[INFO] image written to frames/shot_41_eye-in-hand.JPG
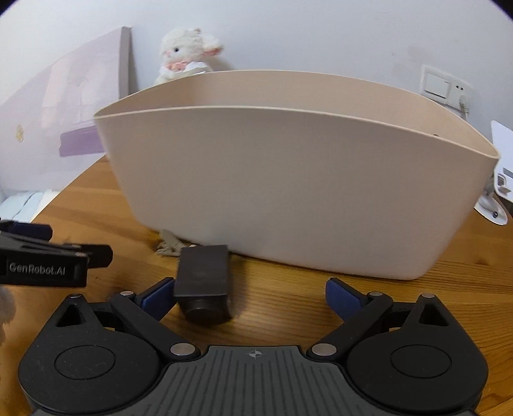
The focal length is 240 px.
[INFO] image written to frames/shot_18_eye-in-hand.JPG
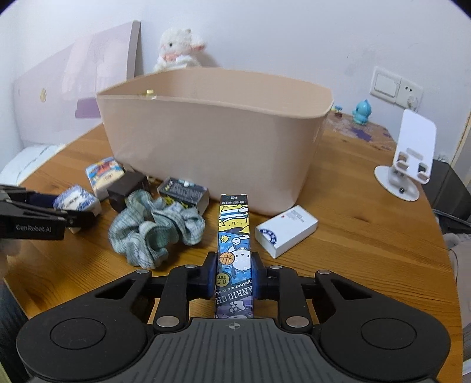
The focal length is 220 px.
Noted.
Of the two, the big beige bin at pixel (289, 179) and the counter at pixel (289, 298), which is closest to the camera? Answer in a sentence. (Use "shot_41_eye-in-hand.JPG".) Measured from the camera, the closer of the big beige bin at pixel (289, 179) and the counter at pixel (289, 298) is the big beige bin.
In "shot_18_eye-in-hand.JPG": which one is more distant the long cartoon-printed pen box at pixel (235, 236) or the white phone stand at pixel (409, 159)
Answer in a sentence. In terms of distance to the camera, between the long cartoon-printed pen box at pixel (235, 236) and the white phone stand at pixel (409, 159) the larger belongs to the white phone stand.
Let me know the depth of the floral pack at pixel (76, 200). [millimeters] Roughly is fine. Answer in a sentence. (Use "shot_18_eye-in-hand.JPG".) The distance from the camera to the floral pack at pixel (76, 200) is 206 mm.
